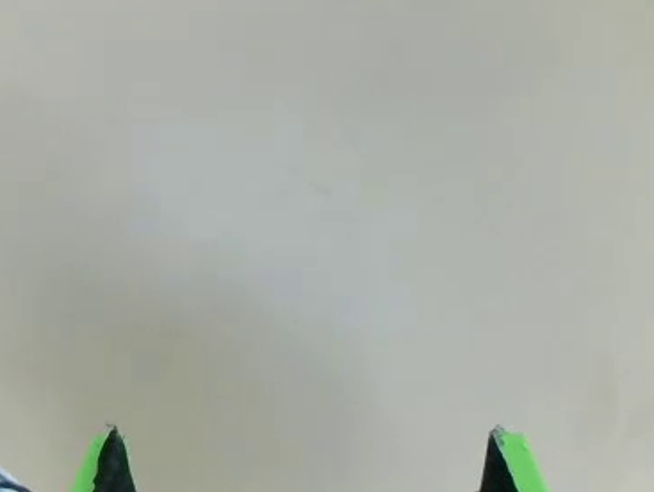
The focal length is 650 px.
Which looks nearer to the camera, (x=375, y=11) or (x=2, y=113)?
(x=2, y=113)

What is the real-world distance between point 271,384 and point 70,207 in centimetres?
14.4

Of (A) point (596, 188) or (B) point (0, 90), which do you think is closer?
(B) point (0, 90)

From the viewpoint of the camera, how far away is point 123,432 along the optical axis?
32.9cm

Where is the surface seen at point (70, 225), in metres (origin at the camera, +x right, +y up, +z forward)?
(-0.133, 0.011, 0.318)

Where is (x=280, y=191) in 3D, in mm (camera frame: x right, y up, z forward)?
(-25, 29, 348)

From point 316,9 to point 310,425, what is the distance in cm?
23.5

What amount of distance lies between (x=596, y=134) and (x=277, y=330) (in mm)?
246

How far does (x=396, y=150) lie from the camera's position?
36.6 cm

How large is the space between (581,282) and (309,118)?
0.208 metres

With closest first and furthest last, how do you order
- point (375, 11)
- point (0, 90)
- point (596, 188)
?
point (0, 90) → point (375, 11) → point (596, 188)

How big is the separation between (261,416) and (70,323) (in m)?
0.116

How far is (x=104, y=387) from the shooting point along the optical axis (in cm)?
32.5

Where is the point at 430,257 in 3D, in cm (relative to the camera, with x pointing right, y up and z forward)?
(6.0, -0.7, 37.4)

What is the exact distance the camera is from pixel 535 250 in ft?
1.291

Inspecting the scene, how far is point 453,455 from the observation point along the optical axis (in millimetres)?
383

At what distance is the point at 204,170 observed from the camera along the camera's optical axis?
0.337 metres

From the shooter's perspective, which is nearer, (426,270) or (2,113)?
(2,113)

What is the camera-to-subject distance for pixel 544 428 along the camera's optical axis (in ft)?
1.318

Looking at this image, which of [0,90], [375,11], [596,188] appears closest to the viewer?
[0,90]

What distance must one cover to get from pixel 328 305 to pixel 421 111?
12.4cm

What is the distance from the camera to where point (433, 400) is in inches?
14.88

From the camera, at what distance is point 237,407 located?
345 mm
